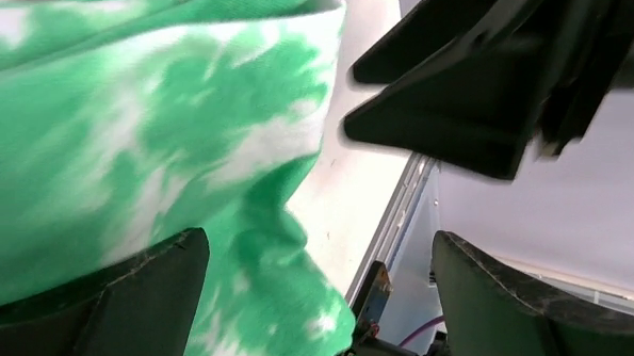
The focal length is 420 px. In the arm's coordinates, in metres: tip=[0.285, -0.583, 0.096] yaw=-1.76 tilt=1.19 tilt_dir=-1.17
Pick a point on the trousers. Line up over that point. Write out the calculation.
Trousers: pixel (161, 125)
Where the gripper would land: (231, 220)
Gap right in the image ≈ -0.040 m
Gap up in the image ≈ 0.046 m
Image right, in the arm's axes = (cos(yaw), sin(yaw)) = (cos(-1.76), sin(-1.76)) = (-0.188, -0.982)
Image up, in the arm's axes = (-sin(yaw), cos(yaw)) = (0.982, -0.188)
Move = gap right × image right + gap up × image up = -0.040 × (-0.188, -0.982) + 0.046 × (0.982, -0.188) = (0.053, 0.031) m
Goal = tip + move = (0.285, -0.583) + (0.053, 0.031) = (0.338, -0.552) m
Distance to move = √(0.053² + 0.031²) = 0.061 m
Lined up already (within 0.02 m)? 0.061 ≥ 0.02, so no
